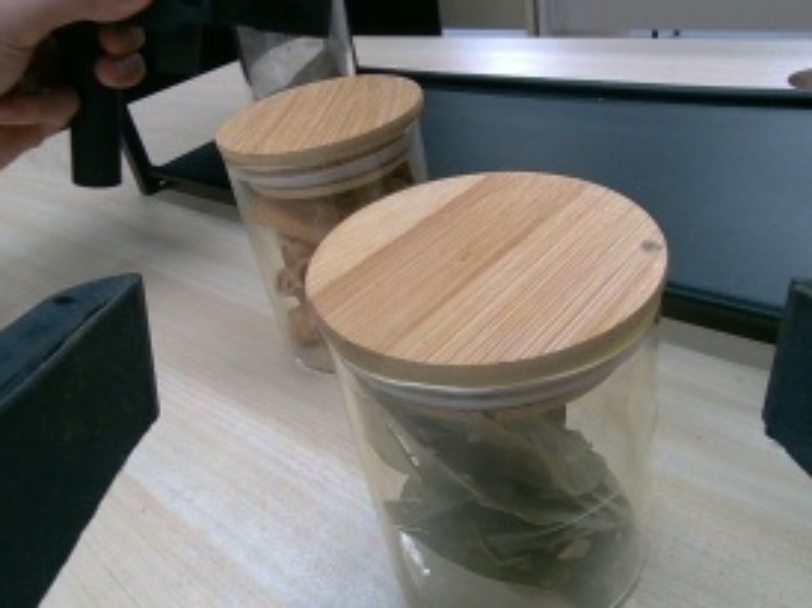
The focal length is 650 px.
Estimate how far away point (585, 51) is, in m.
0.551
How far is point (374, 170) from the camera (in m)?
0.209
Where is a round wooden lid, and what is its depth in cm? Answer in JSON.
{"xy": [487, 277], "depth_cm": 12.7}
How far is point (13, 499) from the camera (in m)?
0.062
